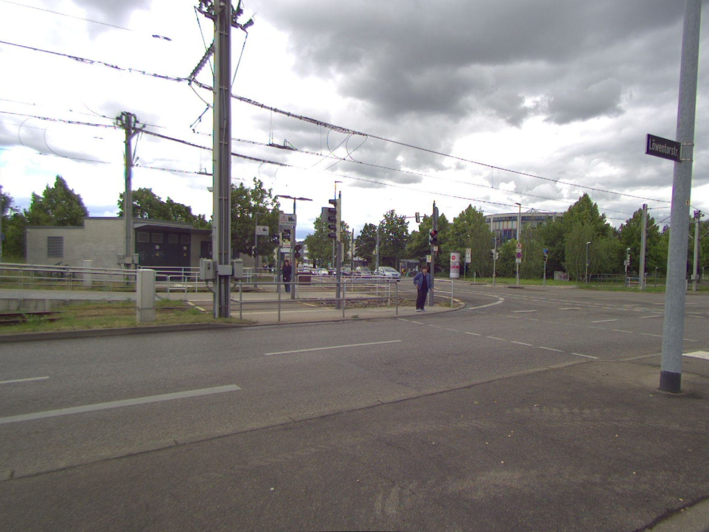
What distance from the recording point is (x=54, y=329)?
850 cm

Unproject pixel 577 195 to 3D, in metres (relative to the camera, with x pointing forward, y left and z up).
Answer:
(67.06, -34.40, 10.44)

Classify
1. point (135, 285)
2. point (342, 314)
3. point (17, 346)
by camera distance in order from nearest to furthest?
point (17, 346) → point (135, 285) → point (342, 314)

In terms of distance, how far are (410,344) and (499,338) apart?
2.21m

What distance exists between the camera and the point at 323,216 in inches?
592

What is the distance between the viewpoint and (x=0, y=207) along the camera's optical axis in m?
26.4

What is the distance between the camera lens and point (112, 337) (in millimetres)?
8428

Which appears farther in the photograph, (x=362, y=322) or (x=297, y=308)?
(x=297, y=308)

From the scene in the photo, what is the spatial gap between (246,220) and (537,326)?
24.0 meters

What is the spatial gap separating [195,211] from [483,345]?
6983 cm

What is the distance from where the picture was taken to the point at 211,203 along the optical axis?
11.2 m

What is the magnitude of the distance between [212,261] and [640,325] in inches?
453

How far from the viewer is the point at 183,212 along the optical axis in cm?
5951

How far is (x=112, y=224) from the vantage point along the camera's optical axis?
27.1m

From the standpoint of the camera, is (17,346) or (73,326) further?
(73,326)

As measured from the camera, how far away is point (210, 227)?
439 inches

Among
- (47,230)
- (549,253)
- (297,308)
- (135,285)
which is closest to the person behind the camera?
(135,285)

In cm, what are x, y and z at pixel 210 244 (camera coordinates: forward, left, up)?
(1119, 368, 51)

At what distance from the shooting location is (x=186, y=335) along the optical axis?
28.6 ft

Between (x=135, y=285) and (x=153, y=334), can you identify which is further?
(x=135, y=285)

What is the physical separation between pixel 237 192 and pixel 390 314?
22.2 metres

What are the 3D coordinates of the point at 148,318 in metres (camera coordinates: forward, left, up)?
(9.87, 4.63, -1.14)

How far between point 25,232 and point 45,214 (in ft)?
22.0
